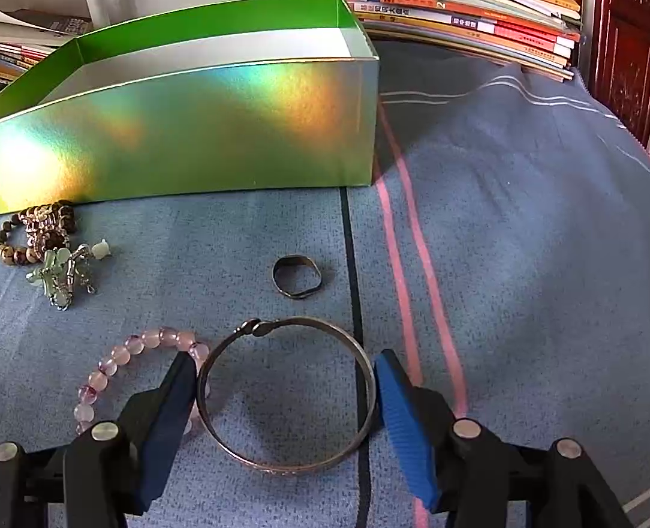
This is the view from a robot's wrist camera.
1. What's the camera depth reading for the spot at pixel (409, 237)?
17.4cm
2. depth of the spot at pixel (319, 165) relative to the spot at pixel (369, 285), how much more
2.7cm
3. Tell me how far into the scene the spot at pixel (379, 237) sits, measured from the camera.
17.4cm
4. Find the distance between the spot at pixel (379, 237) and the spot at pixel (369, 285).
2.8cm
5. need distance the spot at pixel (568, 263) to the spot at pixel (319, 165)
14.1cm
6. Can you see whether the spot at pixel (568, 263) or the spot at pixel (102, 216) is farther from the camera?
The spot at pixel (102, 216)
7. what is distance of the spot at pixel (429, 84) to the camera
28.1cm
